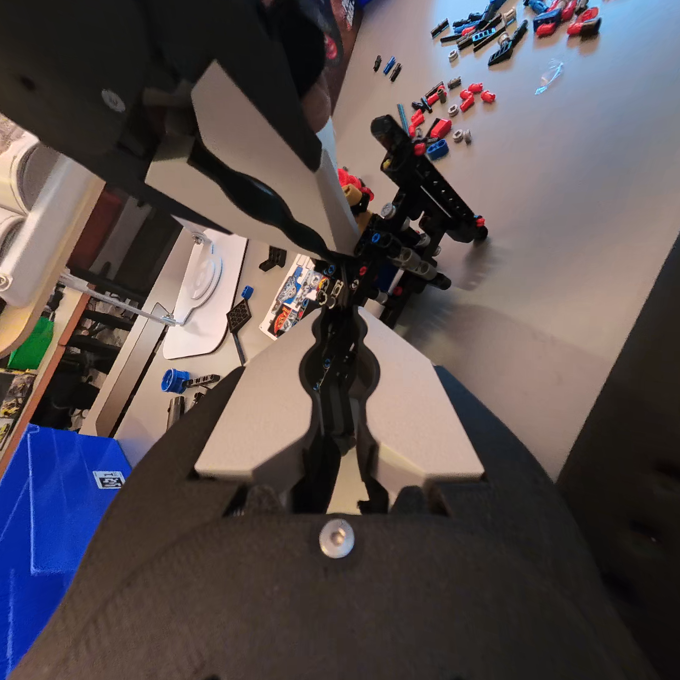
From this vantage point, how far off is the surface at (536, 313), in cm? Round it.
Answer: 15 centimetres.
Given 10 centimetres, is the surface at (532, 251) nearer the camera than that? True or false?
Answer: False.
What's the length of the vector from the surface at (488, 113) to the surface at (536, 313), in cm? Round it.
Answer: 16 centimetres.
